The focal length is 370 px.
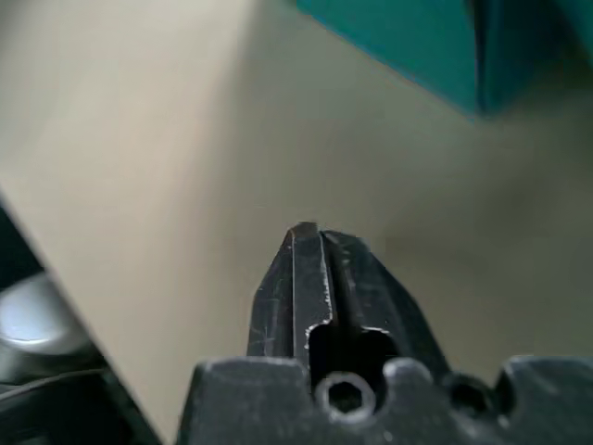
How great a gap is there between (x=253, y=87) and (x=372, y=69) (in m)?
0.054

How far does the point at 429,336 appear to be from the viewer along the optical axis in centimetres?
6.2

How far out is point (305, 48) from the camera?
162 millimetres

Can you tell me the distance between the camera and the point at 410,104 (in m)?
0.132

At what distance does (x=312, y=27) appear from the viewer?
163 mm

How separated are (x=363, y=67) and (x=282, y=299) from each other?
114 mm

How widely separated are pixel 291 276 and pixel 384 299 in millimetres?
18

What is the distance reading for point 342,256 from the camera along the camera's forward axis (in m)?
0.075

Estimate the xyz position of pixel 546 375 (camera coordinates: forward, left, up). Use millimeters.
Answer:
(50, -35, -21)

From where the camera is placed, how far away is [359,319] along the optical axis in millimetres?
62

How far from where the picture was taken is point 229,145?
0.165 metres

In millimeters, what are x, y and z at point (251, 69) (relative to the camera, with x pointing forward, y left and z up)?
(168, 19, 70)

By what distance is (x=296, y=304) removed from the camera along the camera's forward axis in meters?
0.065

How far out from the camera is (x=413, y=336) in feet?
0.198

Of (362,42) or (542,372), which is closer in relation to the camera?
(542,372)

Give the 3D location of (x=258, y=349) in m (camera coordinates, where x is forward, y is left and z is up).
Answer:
(0.060, 0.006, -0.021)

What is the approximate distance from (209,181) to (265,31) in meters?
0.078

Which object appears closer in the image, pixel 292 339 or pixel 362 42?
pixel 292 339

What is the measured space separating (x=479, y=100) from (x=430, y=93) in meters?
0.021

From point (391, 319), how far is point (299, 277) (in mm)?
18
